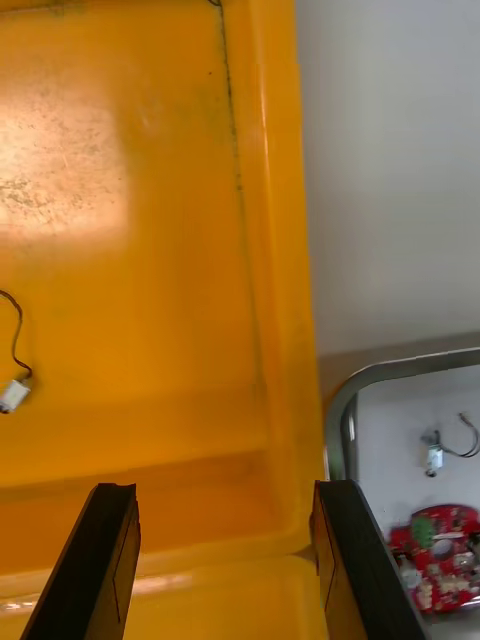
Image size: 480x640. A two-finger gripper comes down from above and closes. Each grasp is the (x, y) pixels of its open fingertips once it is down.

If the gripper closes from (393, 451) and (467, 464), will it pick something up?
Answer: No

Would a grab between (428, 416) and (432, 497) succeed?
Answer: Yes

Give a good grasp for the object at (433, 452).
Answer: [[426, 423], [435, 490]]

